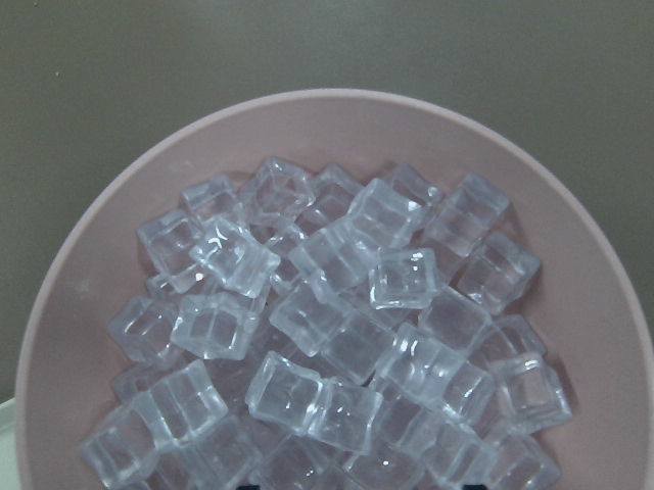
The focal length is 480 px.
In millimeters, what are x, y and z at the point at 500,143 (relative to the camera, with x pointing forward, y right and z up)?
(168, 61, 37)

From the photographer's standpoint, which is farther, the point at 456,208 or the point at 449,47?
the point at 449,47

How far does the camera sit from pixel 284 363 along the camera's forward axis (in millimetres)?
184

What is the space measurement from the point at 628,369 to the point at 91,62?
0.32 meters

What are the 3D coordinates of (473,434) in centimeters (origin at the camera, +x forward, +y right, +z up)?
(18.1, 5.6, -7.1)

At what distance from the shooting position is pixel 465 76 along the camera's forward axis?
28.9 centimetres

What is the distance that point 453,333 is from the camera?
7.47 inches

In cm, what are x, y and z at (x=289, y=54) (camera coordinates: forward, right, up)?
(29.4, -2.3, 12.0)

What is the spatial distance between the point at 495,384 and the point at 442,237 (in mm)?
61

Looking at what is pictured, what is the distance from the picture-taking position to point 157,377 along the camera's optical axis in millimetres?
182

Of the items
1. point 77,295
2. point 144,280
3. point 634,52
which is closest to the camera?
point 77,295

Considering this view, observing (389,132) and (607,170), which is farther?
(607,170)

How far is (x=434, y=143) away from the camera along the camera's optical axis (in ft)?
0.60

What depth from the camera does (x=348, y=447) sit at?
0.18m

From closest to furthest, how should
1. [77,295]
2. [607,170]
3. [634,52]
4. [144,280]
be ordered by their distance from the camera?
[77,295]
[144,280]
[607,170]
[634,52]

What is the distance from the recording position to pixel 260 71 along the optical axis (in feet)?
0.95

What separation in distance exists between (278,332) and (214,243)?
0.04 m

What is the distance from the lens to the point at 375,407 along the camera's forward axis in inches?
7.16

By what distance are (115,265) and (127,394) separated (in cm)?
4.9

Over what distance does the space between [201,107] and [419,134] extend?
0.512ft

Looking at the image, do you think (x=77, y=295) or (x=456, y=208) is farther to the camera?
(x=456, y=208)

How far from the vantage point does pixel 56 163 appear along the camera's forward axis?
10.91 inches

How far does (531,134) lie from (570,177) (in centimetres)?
3.3
